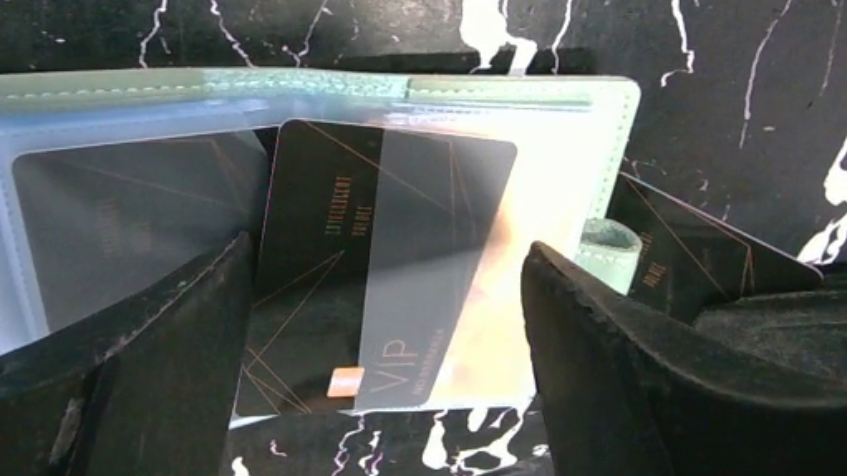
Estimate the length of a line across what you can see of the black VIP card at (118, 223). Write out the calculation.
Physical size ≈ 4.8 cm
Opposite edges: (28, 245), (265, 189)
Size in pixels = √((265 - 28)² + (245 - 189)²) = 244 px
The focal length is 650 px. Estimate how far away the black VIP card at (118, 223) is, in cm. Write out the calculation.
Distance from the camera = focal length × physical size / size in pixels = 650 × 4.8 / 244 = 12.8 cm
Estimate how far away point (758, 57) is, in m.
0.180
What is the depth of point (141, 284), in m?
0.141
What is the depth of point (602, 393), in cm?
9.1
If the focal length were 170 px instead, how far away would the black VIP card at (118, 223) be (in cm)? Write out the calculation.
Distance from the camera = focal length × physical size / size in pixels = 170 × 4.8 / 244 = 3.3 cm
